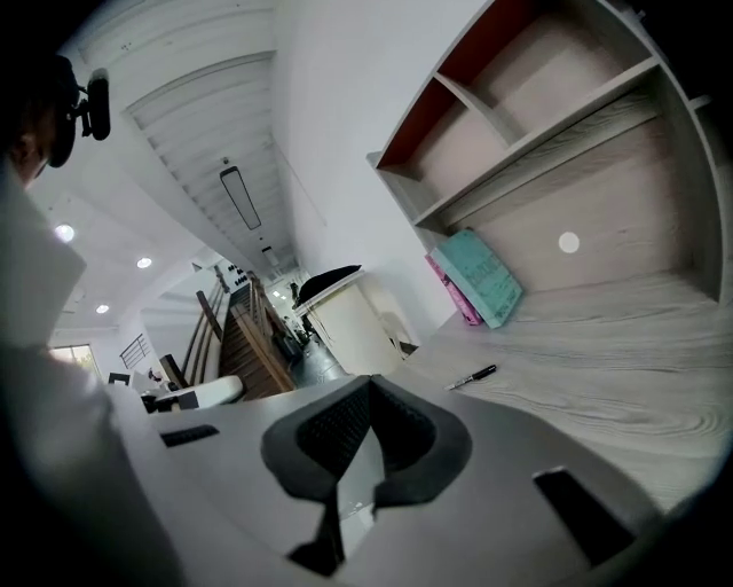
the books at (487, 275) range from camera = 40.3 cm
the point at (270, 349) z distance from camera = 204.6 cm
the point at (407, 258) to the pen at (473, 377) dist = 61.6 cm
